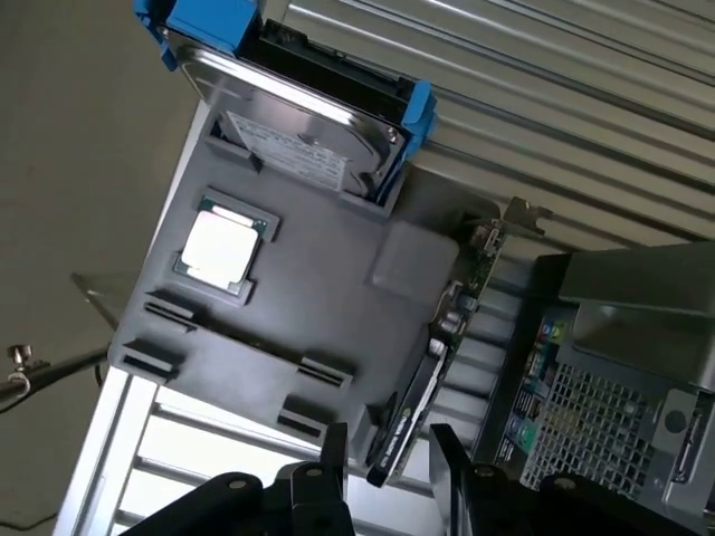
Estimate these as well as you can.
Question: How far does the camera sit from the point at [707, 247]? [millimeters] Tell me briefly.
Answer: I'd say 171 mm.

Question: Ranking the grey tray at [335, 290] and the case at [603, 380] by distance from the camera, which comes out farther? Tell me briefly.
Answer: The grey tray, I'd say.

Question: how much deeper in the frame is the square chip at [223, 245] than the blue holder at [418, 109]
[millimeters] Tell me briefly.
Answer: 137 mm farther.

Question: Please tell me the depth of the gpu at [419, 391] as seen from the camera. [millimeters] Tell me briefly.
Answer: The camera is 235 mm from the gpu at [419, 391].

Question: Determine whether the point at [564, 401] is located at a distance greater than 400 mm from the camera. Return a boolean.
Answer: false

Question: Quick one: the point at [133, 204] nearer the lens than the point at [278, 202]? Return a boolean.
Answer: false

